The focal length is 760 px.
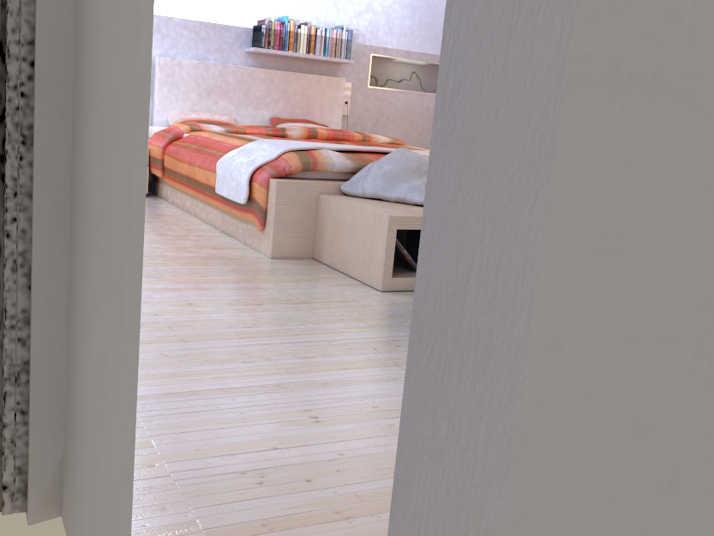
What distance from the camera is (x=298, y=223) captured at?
349 cm

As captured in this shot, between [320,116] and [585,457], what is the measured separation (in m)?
5.98

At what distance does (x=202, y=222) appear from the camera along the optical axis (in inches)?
170

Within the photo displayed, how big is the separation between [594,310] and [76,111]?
0.74 meters

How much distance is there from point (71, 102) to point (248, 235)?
2.62m

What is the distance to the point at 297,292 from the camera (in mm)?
2879

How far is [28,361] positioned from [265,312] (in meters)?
1.38

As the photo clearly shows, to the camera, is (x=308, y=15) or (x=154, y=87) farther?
(x=308, y=15)

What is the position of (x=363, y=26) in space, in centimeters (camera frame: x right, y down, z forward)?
(5, -214, 671)

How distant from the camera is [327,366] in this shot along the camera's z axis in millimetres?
2061

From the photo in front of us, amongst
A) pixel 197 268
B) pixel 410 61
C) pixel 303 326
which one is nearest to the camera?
pixel 303 326

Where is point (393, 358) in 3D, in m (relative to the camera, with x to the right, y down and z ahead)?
(0.11, 0.26, 2.19)

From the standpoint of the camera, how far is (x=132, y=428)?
0.80 metres

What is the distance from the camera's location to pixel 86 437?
3.31 ft

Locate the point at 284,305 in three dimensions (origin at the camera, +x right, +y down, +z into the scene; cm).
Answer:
(-26, 13, 266)

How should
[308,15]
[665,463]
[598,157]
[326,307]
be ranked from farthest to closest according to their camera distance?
[308,15], [326,307], [665,463], [598,157]

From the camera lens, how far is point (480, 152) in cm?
83

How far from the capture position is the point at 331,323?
2486mm

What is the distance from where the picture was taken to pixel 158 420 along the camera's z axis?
5.27 ft

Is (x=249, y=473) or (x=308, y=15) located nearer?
(x=249, y=473)

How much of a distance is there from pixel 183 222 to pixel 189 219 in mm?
151

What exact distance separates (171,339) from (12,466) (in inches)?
38.2

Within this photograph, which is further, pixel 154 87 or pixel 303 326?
pixel 154 87
